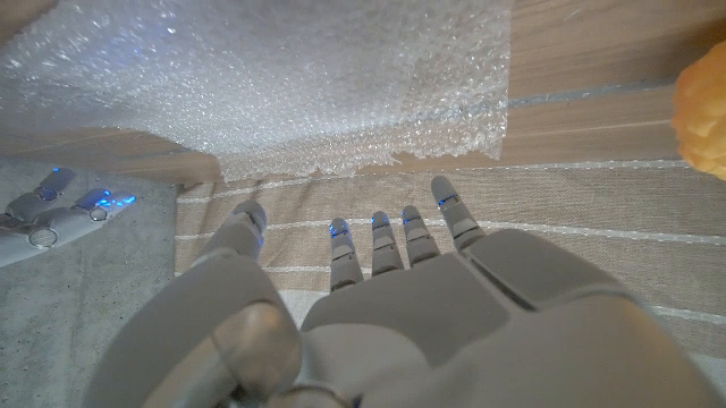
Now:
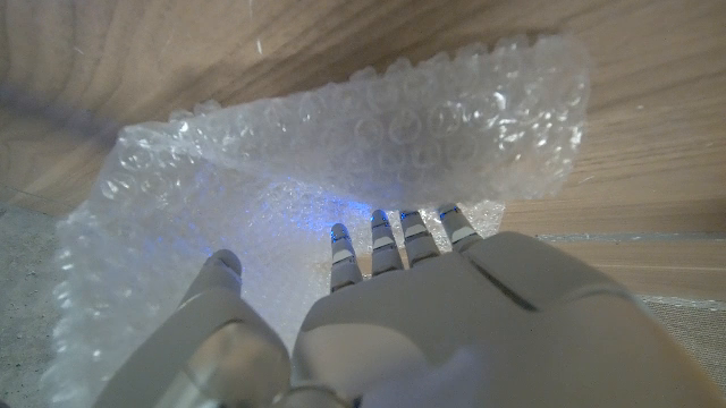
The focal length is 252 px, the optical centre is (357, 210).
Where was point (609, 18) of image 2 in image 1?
out of view
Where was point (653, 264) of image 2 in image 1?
[613, 82]
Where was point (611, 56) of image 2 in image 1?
out of view
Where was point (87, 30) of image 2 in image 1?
out of view
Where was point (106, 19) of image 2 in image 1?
out of view
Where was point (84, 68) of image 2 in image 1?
out of view
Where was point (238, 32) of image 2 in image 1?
out of view
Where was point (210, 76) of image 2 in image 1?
out of view
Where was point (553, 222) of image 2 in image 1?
[548, 30]
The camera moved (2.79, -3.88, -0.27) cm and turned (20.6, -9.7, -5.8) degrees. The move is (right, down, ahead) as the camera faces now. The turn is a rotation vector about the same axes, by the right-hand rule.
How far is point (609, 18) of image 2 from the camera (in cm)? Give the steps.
In image 1: out of view, so can't triangulate
Depth ≈ 6.4 cm
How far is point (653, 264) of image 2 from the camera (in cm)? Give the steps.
In image 1: (613, 82)
Lens distortion: small, but non-square pixels can throw off triangulation
Depth ≈ 18.9 cm
